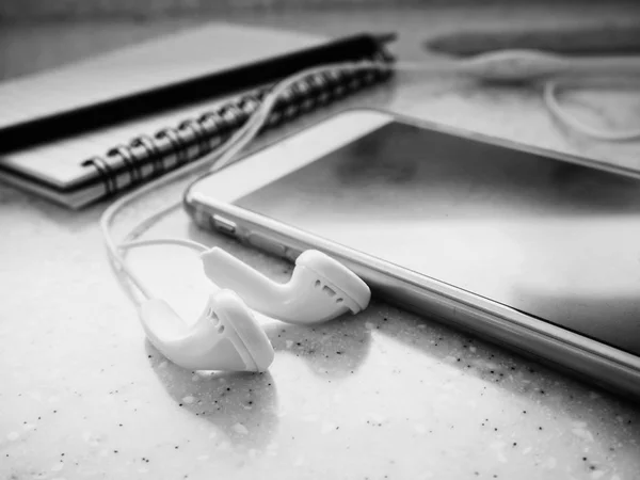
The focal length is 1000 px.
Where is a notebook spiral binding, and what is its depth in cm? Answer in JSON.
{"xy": [225, 125], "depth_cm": 30.6}
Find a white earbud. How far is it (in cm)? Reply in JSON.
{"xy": [297, 294], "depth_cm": 22.1}
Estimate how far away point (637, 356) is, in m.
0.198
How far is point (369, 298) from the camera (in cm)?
22.5
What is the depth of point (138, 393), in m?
0.209
